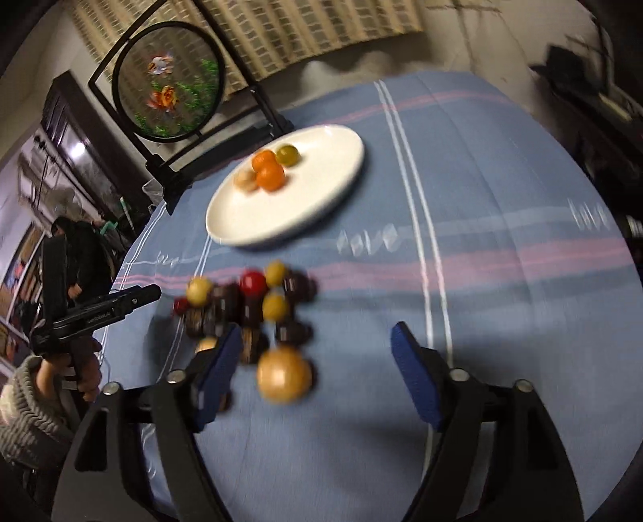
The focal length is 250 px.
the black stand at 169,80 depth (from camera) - 338 millimeters
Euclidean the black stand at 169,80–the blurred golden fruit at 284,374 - 569 millimeters
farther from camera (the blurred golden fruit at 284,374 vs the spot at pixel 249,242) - the spot at pixel 249,242
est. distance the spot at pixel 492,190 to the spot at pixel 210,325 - 322 millimeters
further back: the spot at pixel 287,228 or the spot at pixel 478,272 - the spot at pixel 287,228
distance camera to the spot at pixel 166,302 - 329 millimeters
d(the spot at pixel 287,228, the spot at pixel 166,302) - 238 millimeters
